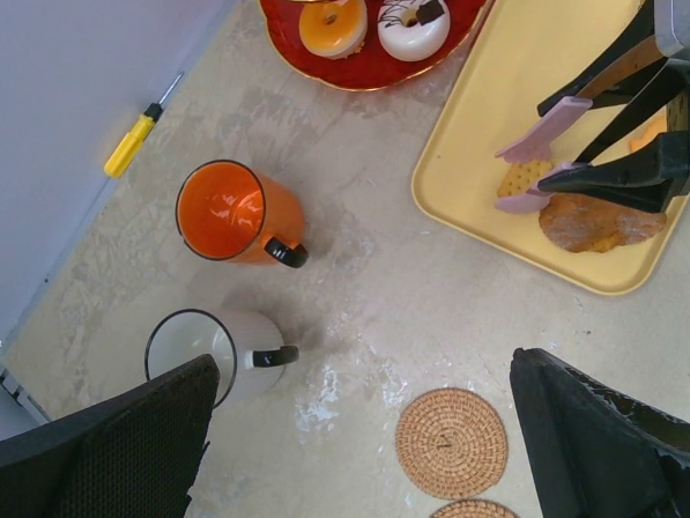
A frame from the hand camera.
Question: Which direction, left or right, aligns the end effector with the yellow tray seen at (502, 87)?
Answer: Aligning the TCP with the yellow tray seen at (502, 87) requires a shift to the right.

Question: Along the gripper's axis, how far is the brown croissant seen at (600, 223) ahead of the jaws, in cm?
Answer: In the gripper's forward direction, the gap from the tips to the brown croissant seen at (600, 223) measures 22.5 cm.

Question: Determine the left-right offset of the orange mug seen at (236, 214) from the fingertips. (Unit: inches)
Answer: The lateral offset of the orange mug seen at (236, 214) from the gripper fingertips is 5.9 in to the left.

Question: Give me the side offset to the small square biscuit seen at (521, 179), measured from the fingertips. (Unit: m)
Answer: The lateral offset of the small square biscuit seen at (521, 179) from the gripper fingertips is 0.116 m to the right.

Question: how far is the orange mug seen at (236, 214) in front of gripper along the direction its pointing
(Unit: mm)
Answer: The orange mug seen at (236, 214) lies ahead of the gripper tips, along the gripper axis, by 291 mm.

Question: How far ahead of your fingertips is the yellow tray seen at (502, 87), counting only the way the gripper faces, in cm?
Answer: Depth-wise, along the approach, the yellow tray seen at (502, 87) lies in front of the fingers by 35.3 cm.

